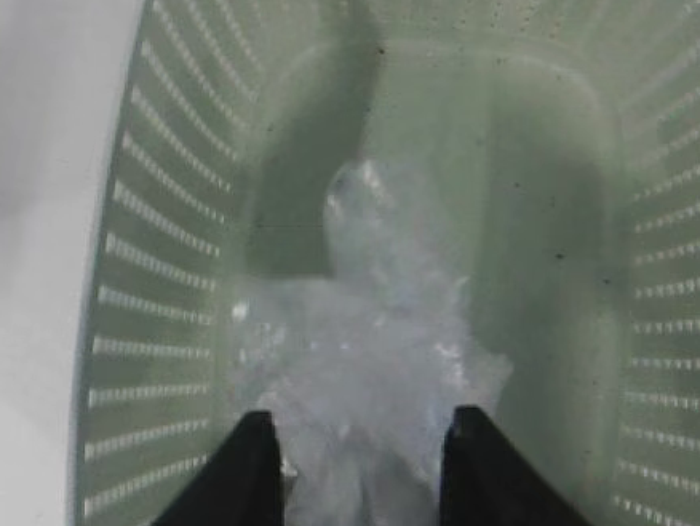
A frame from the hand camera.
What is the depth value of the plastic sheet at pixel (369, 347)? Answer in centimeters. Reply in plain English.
I'd say 25.1 cm.

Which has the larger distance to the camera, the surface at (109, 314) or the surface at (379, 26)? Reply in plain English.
The surface at (379, 26), I'd say.

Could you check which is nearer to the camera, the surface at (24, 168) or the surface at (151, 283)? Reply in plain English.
Pretty sure it's the surface at (151, 283).

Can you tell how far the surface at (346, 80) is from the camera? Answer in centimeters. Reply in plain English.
The surface at (346, 80) sits about 26.7 cm away.

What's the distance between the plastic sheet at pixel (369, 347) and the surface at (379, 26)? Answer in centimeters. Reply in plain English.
It comes to 10.8 cm.

